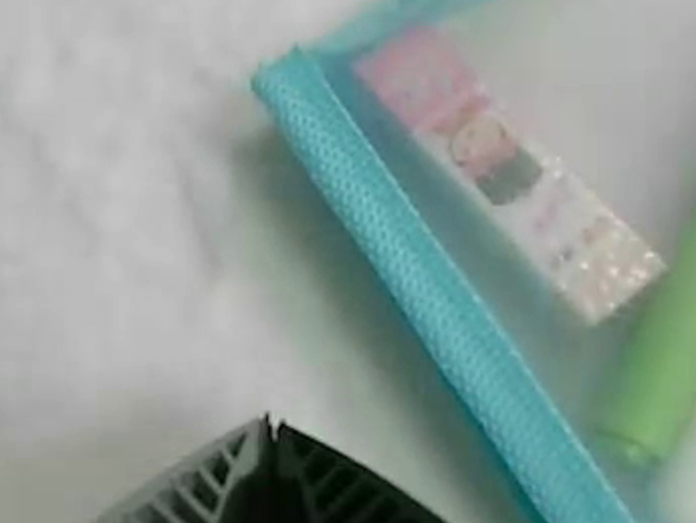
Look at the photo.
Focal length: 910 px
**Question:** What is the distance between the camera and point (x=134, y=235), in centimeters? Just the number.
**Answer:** 19.0

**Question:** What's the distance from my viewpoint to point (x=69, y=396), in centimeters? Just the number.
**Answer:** 18.1

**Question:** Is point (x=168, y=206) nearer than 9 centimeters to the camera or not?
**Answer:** No.

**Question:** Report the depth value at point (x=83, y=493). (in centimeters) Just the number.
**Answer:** 17.5

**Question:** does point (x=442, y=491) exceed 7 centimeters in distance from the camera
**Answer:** Yes.

